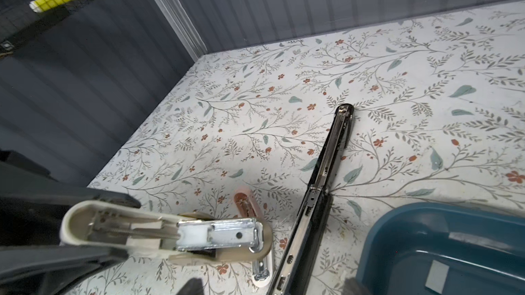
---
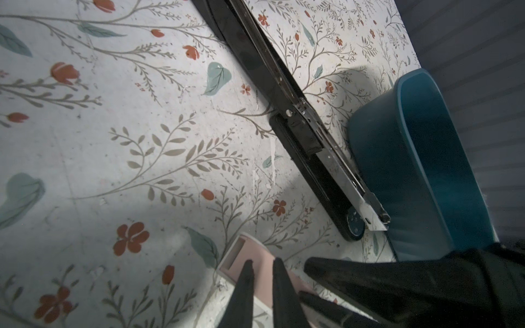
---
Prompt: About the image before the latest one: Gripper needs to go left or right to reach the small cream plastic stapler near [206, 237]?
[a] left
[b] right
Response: a

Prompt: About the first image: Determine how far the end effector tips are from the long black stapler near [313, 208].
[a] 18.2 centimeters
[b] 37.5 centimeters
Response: a

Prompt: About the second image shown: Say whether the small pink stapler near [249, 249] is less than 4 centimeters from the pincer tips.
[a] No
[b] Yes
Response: b

